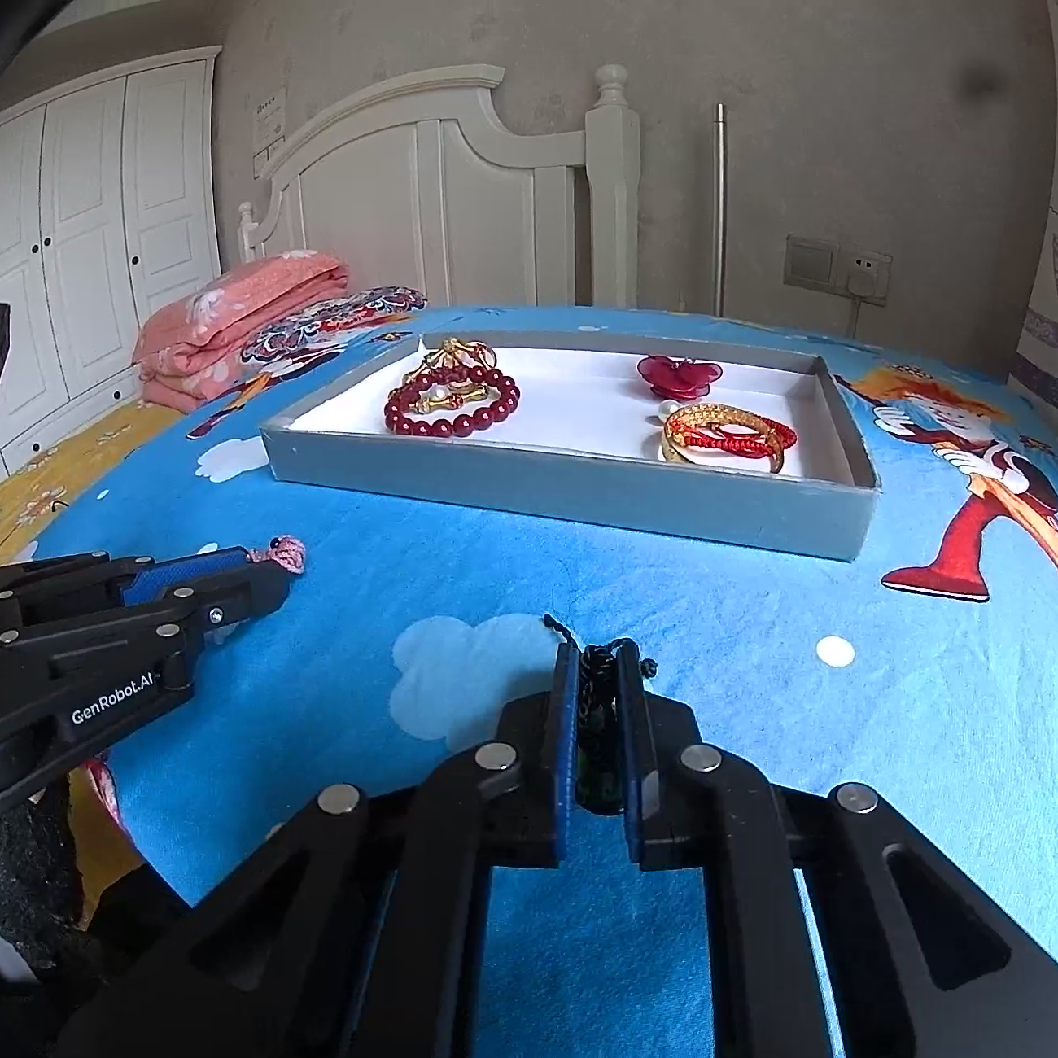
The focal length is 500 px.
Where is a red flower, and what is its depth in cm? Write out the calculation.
Position in the image: (679, 380)
Edge pixels: (639, 374), (709, 383)
Size in pixels = √((709 − 639)² + (383 − 374)²) = 71 px
True size ≈ 4.0 cm
Distance from the camera = focal length × true size ÷ size in pixels = 500 × 4.0 ÷ 71 = 28.2 cm
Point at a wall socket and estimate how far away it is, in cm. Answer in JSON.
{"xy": [824, 266], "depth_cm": 65.4}
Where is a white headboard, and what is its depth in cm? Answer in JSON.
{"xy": [408, 177], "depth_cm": 85.5}
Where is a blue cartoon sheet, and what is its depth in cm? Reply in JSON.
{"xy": [1008, 662], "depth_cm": 12.6}
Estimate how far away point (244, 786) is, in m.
0.102
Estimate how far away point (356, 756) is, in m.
0.115
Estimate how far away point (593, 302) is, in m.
0.824
